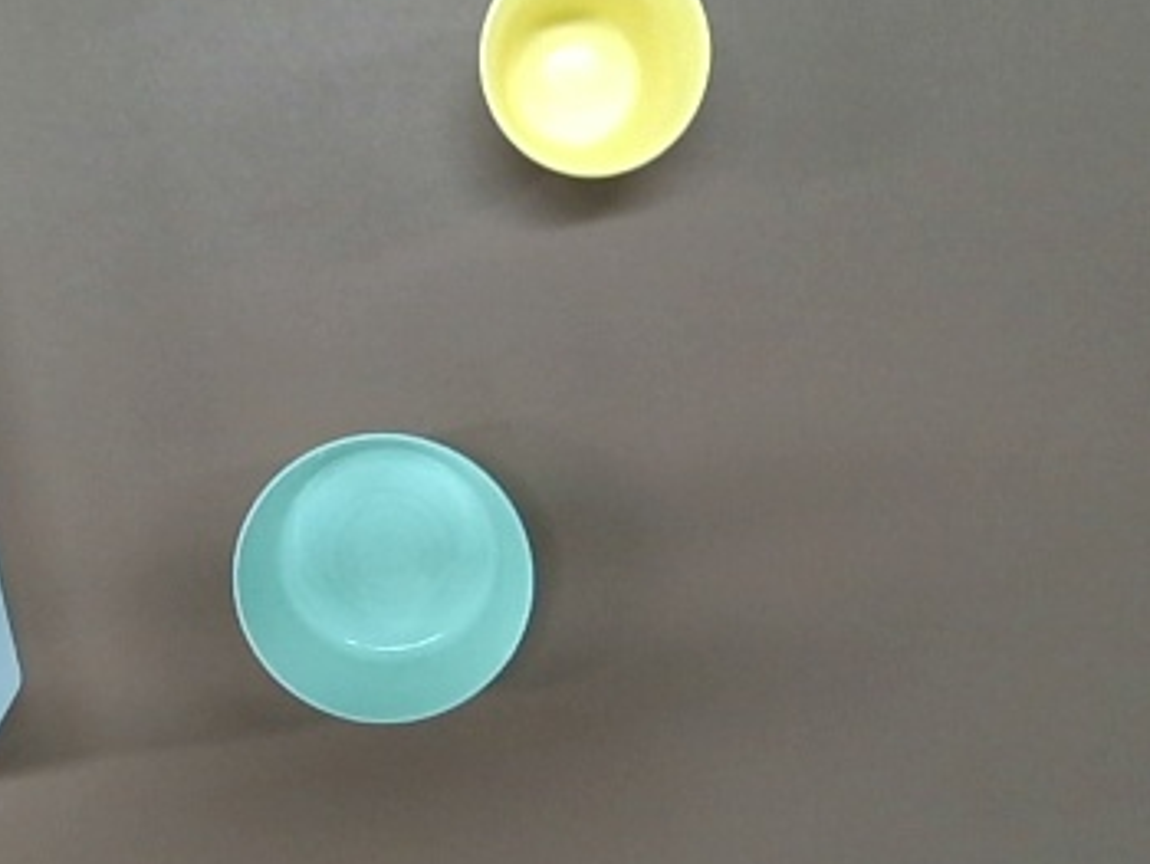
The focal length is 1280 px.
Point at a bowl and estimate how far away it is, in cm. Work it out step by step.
Location: (386, 573)
Endpoints: (234, 578), (530, 578)
Apparent span = 530 - 234 = 296 px
Physical span ≈ 12.4 cm
Distance = focal length × physical span / apparent span = 1280 × 12.4 / 296 = 53.6 cm
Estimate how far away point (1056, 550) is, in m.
0.541
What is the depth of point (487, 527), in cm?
54.0
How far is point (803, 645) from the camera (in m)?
0.555
